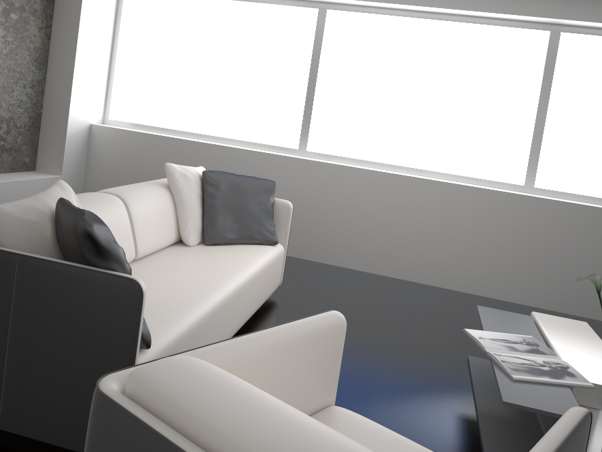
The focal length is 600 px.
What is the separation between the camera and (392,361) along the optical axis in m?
3.35

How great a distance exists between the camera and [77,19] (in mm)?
5132

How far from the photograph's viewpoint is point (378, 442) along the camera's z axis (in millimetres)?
1738

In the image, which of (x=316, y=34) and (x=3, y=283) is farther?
(x=316, y=34)

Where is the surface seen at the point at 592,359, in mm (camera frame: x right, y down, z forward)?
(1355, 614, 2897)

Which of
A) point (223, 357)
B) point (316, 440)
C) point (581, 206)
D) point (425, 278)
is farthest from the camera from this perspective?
point (425, 278)

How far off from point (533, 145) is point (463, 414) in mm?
2794

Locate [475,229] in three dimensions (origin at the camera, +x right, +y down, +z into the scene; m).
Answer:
(1.42, 0.02, 4.92)

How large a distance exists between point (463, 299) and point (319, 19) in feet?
8.76

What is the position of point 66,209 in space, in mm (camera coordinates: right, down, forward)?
(-862, -60, 2190)

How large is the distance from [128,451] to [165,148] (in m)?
4.58

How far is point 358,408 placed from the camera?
2.77 metres

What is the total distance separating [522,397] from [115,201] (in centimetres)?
203

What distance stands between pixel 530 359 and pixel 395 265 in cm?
241

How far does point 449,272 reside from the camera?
16.5ft

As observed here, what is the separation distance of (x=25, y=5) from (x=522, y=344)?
4553mm

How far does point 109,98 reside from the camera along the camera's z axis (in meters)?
5.78

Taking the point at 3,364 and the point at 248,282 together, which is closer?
the point at 3,364

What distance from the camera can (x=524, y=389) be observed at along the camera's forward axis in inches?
95.7

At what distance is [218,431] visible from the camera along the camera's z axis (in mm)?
1080

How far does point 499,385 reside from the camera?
2.43 m

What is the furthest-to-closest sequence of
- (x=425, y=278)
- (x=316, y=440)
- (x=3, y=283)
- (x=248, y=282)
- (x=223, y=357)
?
1. (x=425, y=278)
2. (x=248, y=282)
3. (x=3, y=283)
4. (x=223, y=357)
5. (x=316, y=440)

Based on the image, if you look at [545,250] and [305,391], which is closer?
[305,391]
